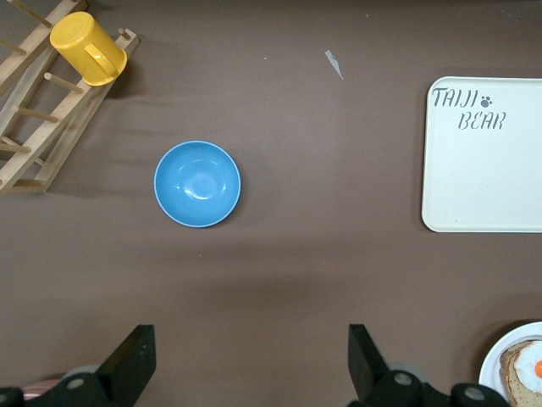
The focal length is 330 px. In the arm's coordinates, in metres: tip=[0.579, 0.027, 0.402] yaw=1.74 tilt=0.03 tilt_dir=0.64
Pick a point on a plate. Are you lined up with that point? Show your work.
Plate: pixel (196, 175)
Where the gripper would land: (264, 217)
Offset right in the picture ≈ -0.111 m
Offset up in the picture ≈ 0.073 m
Picture right, in the arm's axes = (cos(yaw), sin(yaw)) = (cos(1.74), sin(1.74)) = (-0.168, 0.986)
Picture up, in the arm's axes = (-sin(yaw), cos(yaw)) = (-0.986, -0.168)
Move = offset right × picture right + offset up × picture up = -0.111 × (-0.168, 0.986) + 0.073 × (-0.986, -0.168) = (-0.053, -0.122) m
Target = tip + move = (0.579, 0.027) + (-0.053, -0.122) = (0.526, -0.095) m
Length of the move = √((-0.053)² + (-0.122)²) = 0.133 m
Lined up (within 0.02 m)? 0.133 ≥ 0.02, so no
